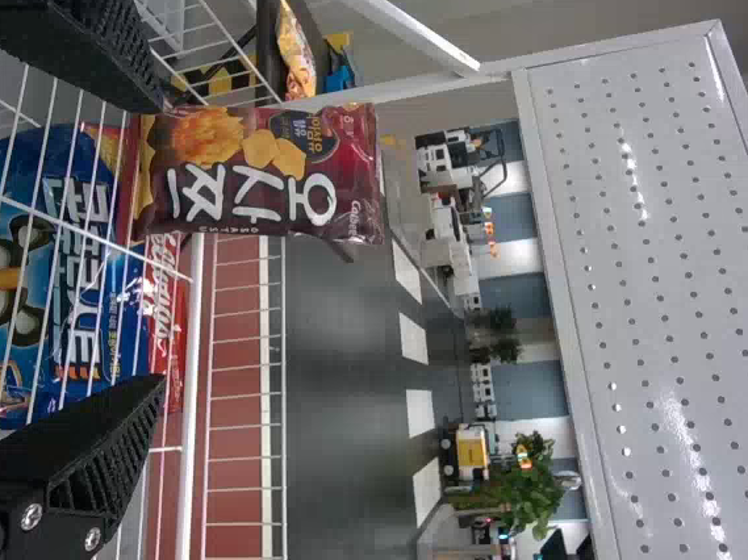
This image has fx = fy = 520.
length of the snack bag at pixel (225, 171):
22.2 centimetres
